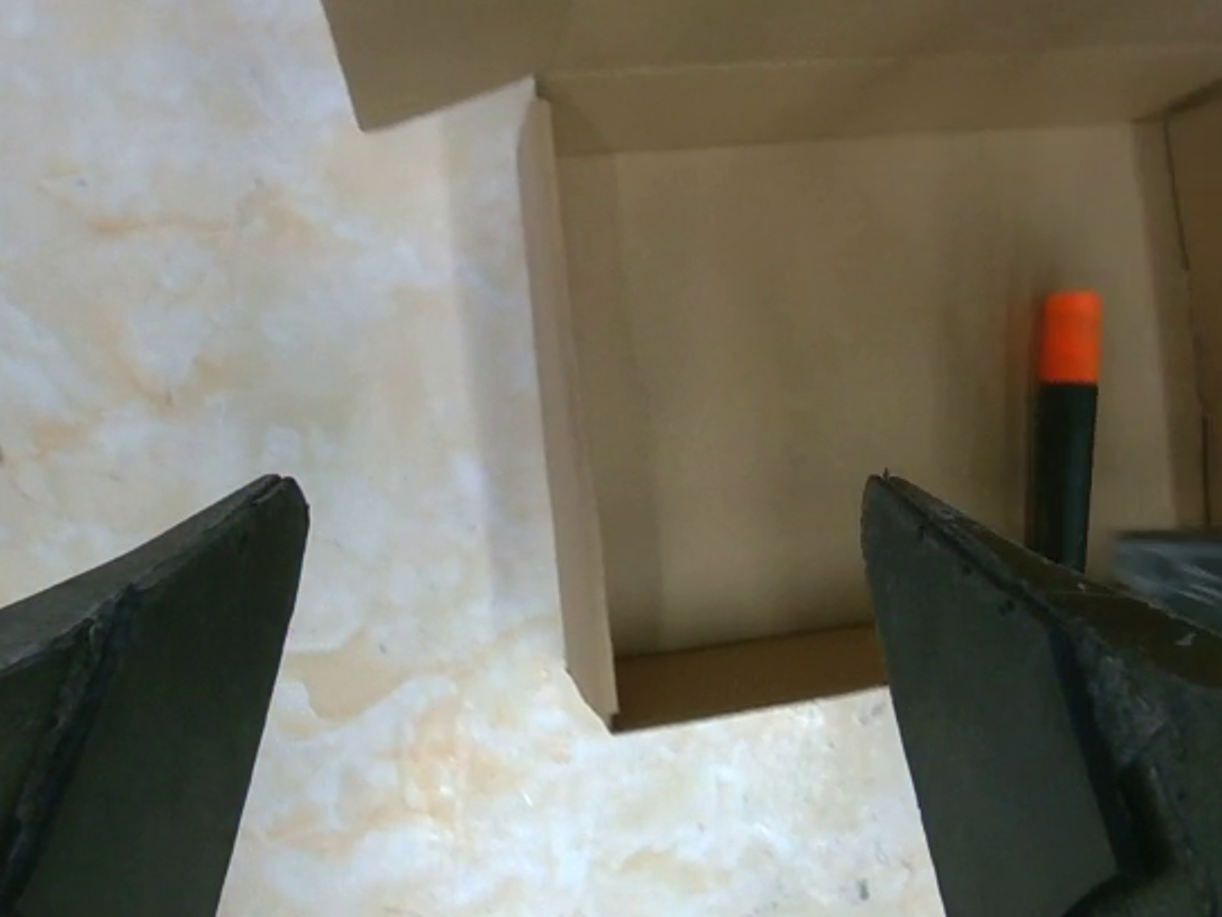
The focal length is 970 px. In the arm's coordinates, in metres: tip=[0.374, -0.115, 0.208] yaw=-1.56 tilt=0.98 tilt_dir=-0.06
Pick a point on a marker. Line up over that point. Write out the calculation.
Marker: pixel (1065, 428)
Going straight down, the gripper lands at: (515, 491)
Gap right in the image ~ 0.194 m
Gap up in the image ~ 0.023 m
Image right, in the arm's axes = (cos(yaw), sin(yaw)) = (cos(-1.56), sin(-1.56)) = (0.011, -1.000)
Image up, in the arm's axes = (-sin(yaw), cos(yaw)) = (1.000, 0.011)
Move = gap right * image right + gap up * image up = 0.194 * (0.011, -1.000) + 0.023 * (1.000, 0.011) = (0.025, -0.194) m
Target = tip + move = (0.374, -0.115) + (0.025, -0.194) = (0.399, -0.309) m
Distance to move = sqrt(0.025**2 + (-0.194)**2) = 0.196 m
Lined up already (within 0.02 m)? 0.196 >= 0.02, so no
